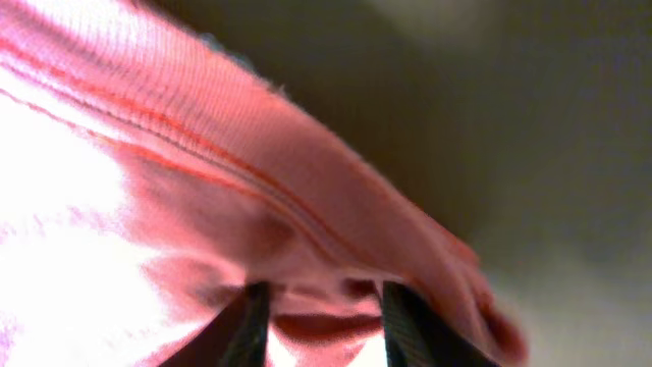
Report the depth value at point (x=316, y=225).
Roughly 9 cm.
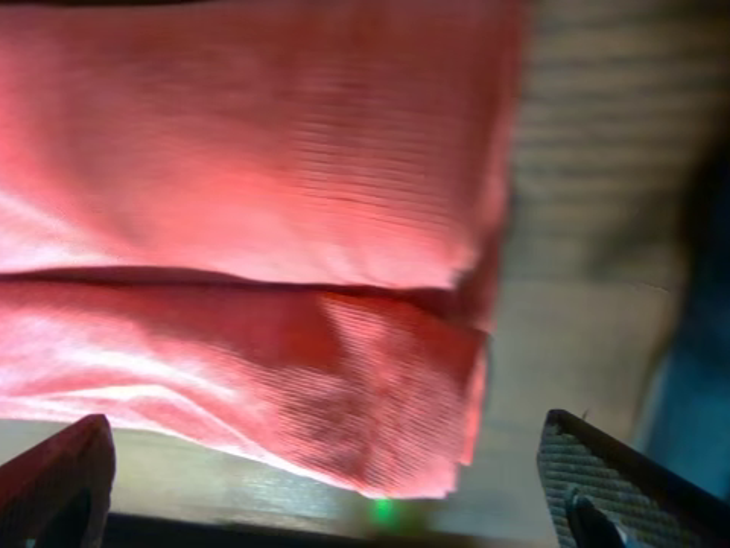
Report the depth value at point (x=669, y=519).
Roughly 6 cm.
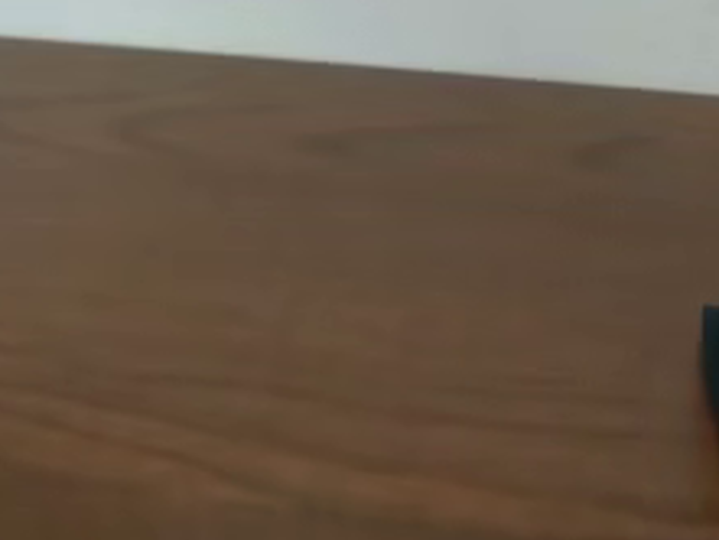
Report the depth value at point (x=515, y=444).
Roughly 35 cm.
